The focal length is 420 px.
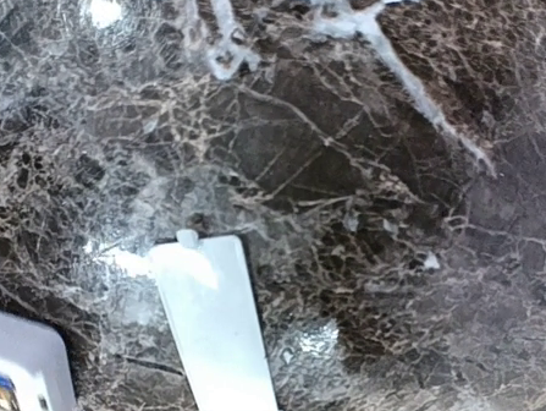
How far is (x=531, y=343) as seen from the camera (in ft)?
0.328

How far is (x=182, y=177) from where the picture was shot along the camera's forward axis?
0.095 metres

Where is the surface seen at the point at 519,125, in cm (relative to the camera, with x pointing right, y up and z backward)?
(5.7, 1.9, -8.4)

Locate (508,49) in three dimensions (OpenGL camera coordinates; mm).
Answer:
(53, 36, -80)

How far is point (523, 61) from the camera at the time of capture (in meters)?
0.080

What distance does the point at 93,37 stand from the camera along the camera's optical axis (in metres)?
0.087

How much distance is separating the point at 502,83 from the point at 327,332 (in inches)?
2.93

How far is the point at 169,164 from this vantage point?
0.095m

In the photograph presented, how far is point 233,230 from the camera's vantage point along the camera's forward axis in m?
0.098

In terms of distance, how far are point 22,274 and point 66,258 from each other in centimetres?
1.9

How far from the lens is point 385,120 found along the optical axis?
0.088 meters

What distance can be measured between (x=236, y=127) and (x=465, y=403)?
103mm

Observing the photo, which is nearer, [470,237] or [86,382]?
[470,237]

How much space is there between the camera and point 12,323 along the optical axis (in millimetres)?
106

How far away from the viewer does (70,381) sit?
113 mm

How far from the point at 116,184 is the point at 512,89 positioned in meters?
0.096

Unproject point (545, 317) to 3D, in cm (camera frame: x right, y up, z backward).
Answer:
(7.7, -3.0, -9.7)

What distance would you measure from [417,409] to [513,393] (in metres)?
0.032

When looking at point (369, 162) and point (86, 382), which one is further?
point (86, 382)

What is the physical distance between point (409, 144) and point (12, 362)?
0.116 meters
